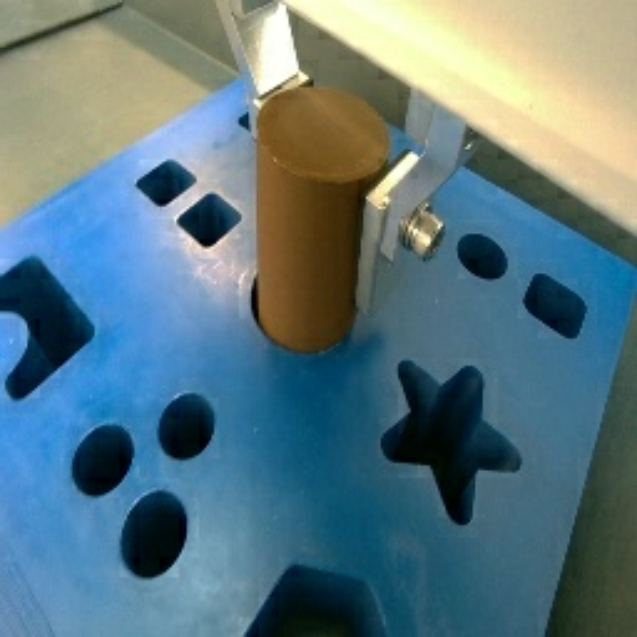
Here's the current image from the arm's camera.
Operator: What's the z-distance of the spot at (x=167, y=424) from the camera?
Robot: About 13.4 centimetres.
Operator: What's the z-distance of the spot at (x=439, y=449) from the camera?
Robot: About 15.9 centimetres.
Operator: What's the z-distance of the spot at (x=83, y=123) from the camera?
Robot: About 31.3 centimetres.
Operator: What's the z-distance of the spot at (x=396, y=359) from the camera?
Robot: About 14.5 centimetres.
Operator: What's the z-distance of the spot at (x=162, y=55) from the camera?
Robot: About 37.4 centimetres.
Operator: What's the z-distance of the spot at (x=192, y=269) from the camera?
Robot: About 16.3 centimetres.
